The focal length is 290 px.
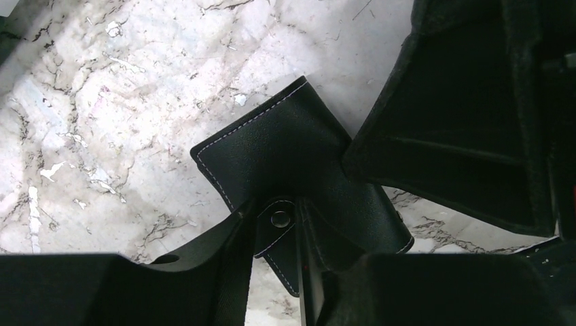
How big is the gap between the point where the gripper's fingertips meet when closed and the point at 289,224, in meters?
0.01

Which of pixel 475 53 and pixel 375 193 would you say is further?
pixel 375 193

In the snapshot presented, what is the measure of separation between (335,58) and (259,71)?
0.126ft

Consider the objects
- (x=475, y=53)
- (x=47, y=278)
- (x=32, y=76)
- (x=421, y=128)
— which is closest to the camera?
(x=47, y=278)

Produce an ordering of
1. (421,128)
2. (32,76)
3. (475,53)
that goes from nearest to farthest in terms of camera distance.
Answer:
(475,53) < (421,128) < (32,76)

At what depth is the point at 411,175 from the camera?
11.0cm

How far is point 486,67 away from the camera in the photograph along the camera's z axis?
0.237 ft

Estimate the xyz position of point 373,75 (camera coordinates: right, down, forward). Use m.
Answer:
(0.040, -0.045, 0.144)

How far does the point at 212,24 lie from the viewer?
0.472ft

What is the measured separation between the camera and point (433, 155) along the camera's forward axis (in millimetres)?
103

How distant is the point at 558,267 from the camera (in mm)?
167

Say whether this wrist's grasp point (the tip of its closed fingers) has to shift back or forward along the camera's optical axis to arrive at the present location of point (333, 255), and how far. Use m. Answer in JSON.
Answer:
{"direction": "back", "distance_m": 0.073}

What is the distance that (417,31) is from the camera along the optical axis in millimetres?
72

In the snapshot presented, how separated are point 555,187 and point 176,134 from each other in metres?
0.16

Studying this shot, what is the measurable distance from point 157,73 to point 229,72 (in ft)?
0.13

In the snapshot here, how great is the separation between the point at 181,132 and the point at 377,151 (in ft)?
0.35

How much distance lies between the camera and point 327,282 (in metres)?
0.05

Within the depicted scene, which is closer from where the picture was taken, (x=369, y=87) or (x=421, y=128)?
(x=421, y=128)

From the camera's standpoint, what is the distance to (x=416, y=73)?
8.4 cm

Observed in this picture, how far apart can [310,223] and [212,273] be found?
1.89 inches

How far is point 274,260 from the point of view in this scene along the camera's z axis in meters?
0.16

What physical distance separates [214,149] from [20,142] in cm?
13.1

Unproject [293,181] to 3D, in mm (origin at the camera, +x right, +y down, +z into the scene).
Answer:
(1, 7, 147)

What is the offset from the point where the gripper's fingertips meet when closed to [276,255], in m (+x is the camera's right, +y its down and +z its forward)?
(-0.001, 0.030, 0.010)

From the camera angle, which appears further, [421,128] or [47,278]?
[421,128]

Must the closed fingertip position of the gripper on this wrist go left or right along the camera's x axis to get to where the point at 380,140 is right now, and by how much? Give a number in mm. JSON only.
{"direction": "right", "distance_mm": 42}

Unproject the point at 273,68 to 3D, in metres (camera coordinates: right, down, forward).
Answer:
(-0.009, -0.049, 0.148)
